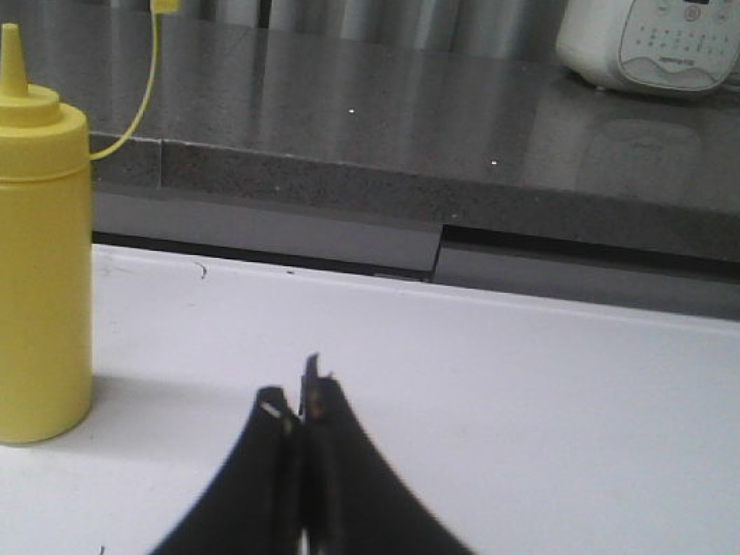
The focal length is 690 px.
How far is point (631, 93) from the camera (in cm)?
85.6
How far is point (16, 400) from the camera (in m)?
0.34
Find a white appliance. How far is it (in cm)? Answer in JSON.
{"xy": [651, 20], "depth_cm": 78.7}
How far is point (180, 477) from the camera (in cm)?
35.0
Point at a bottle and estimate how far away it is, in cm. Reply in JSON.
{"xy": [16, 145], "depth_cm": 28.4}
